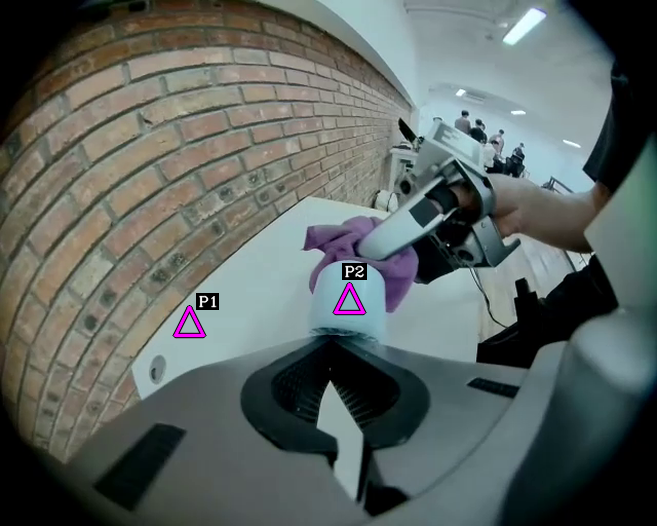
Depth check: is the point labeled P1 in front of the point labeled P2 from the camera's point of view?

no

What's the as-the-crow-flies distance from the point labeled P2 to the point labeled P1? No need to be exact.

approx. 15 in

